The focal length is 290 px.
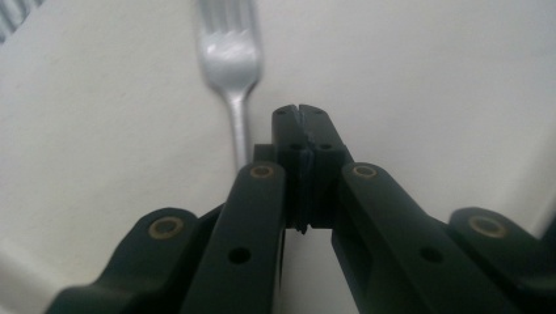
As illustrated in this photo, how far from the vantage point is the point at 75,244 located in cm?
10.5

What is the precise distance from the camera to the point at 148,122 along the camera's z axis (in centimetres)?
11.0

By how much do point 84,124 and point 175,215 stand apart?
6.8 centimetres

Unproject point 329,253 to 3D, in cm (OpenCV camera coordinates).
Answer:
(2.2, 4.1, 12.0)

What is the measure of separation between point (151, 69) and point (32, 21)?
4.5 cm

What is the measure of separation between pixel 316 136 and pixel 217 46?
0.058 m

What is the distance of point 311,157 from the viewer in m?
0.084

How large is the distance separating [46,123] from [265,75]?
0.278ft

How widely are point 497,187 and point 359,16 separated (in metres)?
0.103

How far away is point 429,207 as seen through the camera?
0.419 ft

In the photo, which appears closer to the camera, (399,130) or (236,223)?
(236,223)

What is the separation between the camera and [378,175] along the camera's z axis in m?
0.080

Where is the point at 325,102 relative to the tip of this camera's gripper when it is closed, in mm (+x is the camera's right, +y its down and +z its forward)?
(15, -18, 12)

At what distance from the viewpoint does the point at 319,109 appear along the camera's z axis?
118mm

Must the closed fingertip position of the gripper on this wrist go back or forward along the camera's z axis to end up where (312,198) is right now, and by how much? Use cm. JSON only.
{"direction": "back", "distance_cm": 2.1}

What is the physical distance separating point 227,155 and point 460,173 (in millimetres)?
106

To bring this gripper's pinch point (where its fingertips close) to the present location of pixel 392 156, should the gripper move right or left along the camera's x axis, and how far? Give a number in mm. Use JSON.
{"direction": "right", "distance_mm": 46}

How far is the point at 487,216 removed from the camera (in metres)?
0.066

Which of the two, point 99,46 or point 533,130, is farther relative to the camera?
point 533,130

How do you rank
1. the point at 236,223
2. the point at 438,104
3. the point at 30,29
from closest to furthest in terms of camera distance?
the point at 236,223 < the point at 30,29 < the point at 438,104

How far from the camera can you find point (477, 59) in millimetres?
132

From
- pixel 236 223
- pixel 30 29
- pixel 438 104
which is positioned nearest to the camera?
pixel 236 223

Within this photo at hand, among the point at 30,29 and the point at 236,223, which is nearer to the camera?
the point at 236,223

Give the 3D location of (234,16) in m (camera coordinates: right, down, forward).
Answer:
(-0.018, -0.057, 0.115)

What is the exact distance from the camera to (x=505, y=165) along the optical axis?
0.440ft

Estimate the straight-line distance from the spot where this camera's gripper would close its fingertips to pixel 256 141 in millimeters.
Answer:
16

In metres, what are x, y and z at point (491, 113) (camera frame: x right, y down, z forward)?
(0.100, -0.021, 0.133)
